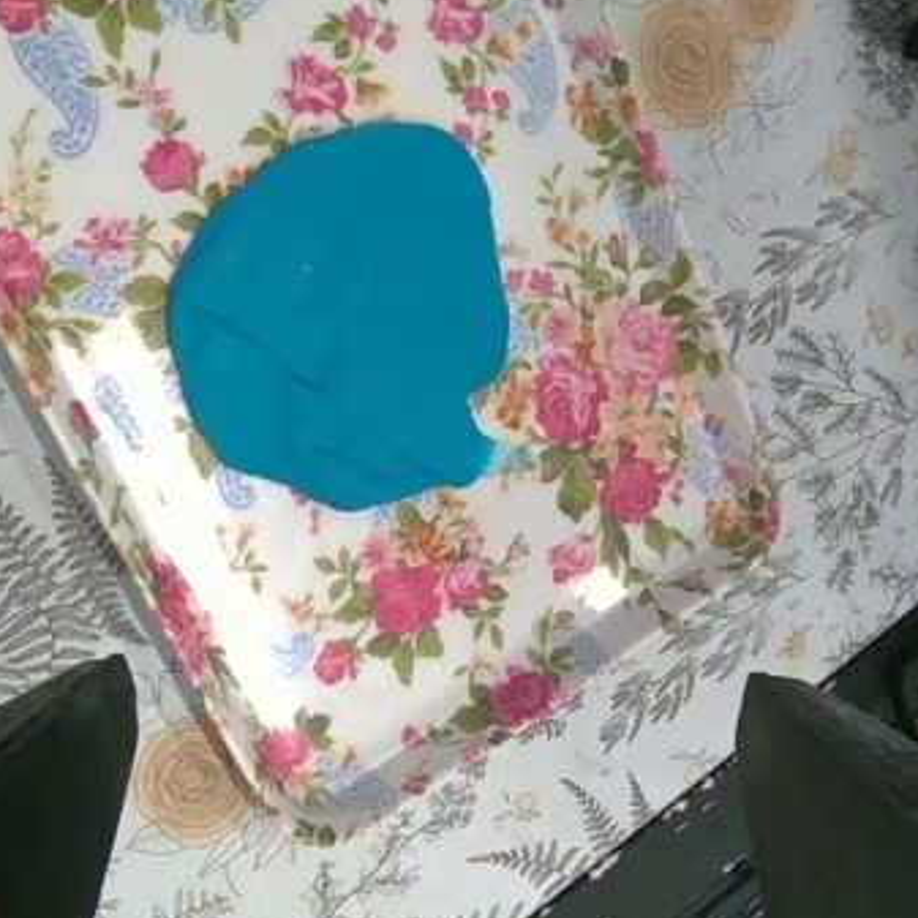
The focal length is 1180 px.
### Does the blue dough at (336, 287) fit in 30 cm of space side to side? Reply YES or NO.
YES

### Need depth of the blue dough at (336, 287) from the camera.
Approximately 350 mm

